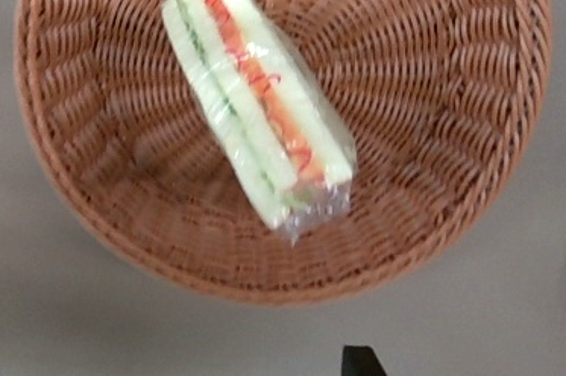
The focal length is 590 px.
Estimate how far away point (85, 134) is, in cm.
37.1
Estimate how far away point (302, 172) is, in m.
0.271
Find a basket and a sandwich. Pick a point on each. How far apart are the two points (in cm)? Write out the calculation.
Basket: at (455, 21), depth: about 34.5 cm
Sandwich: at (257, 105), depth: about 28.6 cm
Difference across the image: about 13.3 cm
Depth difference = 34.5 - 28.6 = 5.9 cm
Distance = sqrt(difference across the image^2 + depth difference^2) = sqrt(13.3^2 + 5.9^2) = 14.5 cm
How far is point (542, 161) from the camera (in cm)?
38.8
